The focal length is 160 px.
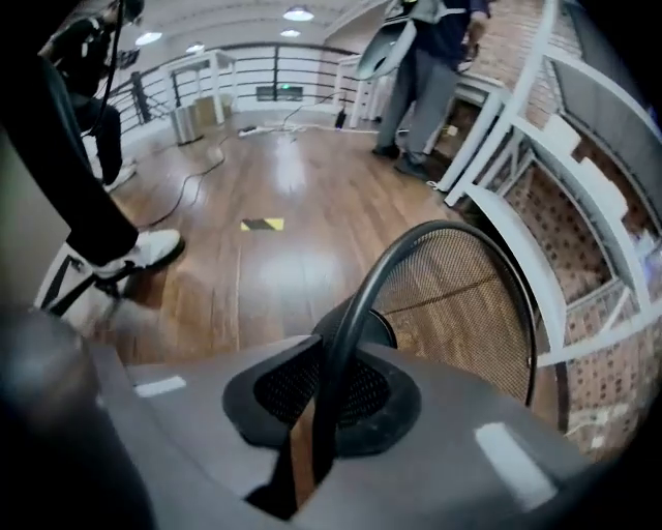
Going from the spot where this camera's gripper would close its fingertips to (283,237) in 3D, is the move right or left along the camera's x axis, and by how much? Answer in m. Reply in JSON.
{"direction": "left", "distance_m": 0.131}

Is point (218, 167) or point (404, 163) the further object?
point (404, 163)

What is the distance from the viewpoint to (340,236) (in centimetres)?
48.1

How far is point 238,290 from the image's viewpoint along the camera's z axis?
1.143ft

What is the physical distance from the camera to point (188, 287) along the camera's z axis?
325 mm

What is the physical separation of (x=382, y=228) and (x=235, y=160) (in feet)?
2.626

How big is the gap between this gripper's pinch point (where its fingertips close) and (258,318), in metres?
0.280

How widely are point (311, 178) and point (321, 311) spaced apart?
1.816ft

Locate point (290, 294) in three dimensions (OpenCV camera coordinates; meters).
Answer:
(-0.098, 0.080, 0.365)

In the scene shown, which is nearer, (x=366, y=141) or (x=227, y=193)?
(x=227, y=193)

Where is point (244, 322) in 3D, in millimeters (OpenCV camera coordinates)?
(-195, 138, 314)

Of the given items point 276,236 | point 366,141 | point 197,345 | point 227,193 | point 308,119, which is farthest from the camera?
point 308,119

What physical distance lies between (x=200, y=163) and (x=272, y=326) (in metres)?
0.976

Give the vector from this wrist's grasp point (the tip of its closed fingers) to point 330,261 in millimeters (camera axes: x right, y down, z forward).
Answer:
(7, -54, 323)

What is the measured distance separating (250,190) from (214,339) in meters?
0.521

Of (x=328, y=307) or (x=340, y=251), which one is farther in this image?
(x=340, y=251)

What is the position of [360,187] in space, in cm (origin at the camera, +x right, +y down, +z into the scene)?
(13.3, -32.7, 64.6)

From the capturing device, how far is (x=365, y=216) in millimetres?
548

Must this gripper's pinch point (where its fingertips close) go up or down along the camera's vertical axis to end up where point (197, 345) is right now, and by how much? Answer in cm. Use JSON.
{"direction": "down", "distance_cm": 13.9}

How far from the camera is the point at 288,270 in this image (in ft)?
1.297

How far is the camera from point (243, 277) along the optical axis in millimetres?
366

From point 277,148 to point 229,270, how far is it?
2.589ft

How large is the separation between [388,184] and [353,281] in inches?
22.68

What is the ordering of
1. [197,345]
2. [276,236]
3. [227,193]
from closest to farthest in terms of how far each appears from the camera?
[197,345] < [276,236] < [227,193]

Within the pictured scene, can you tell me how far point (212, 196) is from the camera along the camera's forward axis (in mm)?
502

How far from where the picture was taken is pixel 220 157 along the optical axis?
0.667 metres

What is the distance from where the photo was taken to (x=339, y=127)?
3.615ft
